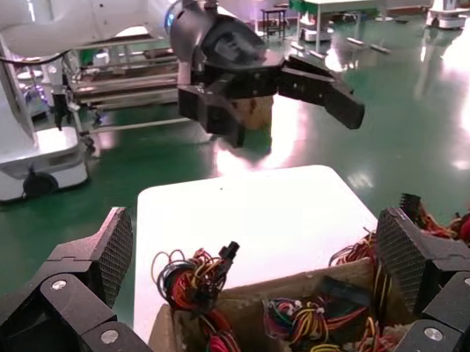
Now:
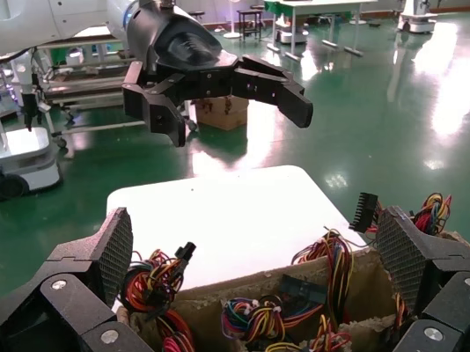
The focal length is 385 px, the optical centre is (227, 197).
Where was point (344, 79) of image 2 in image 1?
[369, 77]
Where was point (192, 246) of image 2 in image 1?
[235, 246]
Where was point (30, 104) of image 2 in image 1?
[60, 104]
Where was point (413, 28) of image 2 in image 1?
[442, 24]
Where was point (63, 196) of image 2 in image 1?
[91, 194]
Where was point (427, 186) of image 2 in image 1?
[457, 186]
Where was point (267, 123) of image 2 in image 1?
[290, 122]
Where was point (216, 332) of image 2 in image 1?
[259, 332]
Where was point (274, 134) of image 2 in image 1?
[297, 133]
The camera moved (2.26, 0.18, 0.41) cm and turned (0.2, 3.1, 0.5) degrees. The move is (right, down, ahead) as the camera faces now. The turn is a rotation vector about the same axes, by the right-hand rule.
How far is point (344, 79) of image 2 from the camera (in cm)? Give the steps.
Match in image 1: (369, 77)
Lens distortion: small
Corrected for the turn = (369, 77) rotated by (-0.2, -3.1, -0.5) degrees = (345, 80)
Parallax in x = 345 - 344 = 1 px, too small to triangulate
Depth by eye: about 436.3 cm
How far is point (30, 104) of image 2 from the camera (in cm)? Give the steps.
Match in image 1: (60, 104)
Lens distortion: small
Corrected for the turn = (60, 104) rotated by (-0.2, -3.1, -0.5) degrees = (34, 105)
Parallax in x = 34 - 30 = 4 px, too small to triangulate
Depth by eye: about 208.4 cm
